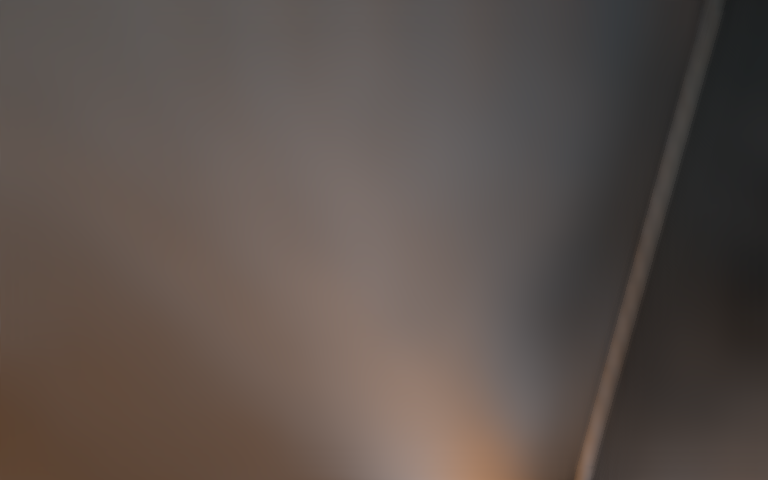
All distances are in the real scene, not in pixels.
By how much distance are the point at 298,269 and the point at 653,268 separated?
17.1cm

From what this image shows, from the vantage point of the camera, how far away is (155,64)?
0.211 metres

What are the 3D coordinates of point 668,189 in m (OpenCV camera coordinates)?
(0.128, -0.023, 0.319)

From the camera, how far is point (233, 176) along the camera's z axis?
23.3 cm

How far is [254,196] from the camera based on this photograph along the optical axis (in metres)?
0.238

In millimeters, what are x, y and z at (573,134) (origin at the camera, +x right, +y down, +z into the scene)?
(77, -43, 290)

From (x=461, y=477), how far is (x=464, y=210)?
0.132 metres

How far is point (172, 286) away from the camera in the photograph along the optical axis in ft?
0.775

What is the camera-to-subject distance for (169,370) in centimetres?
24.6

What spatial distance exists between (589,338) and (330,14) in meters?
0.197

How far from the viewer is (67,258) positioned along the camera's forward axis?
0.218 meters

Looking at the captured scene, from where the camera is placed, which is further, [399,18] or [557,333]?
[557,333]

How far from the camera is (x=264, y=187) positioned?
23.9cm

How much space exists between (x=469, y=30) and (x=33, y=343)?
179 mm

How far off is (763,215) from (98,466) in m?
0.266

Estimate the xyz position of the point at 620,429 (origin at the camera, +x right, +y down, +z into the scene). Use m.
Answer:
(0.115, 0.092, 0.345)

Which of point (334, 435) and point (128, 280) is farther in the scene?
point (334, 435)

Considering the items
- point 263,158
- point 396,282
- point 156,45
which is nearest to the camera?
point 156,45

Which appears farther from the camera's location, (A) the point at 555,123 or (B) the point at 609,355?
(B) the point at 609,355

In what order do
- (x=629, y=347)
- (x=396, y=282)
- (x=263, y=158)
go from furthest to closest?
(x=629, y=347), (x=396, y=282), (x=263, y=158)

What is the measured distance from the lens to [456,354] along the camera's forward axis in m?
0.302

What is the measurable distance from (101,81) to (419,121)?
0.107 m

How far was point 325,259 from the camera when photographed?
25.8cm
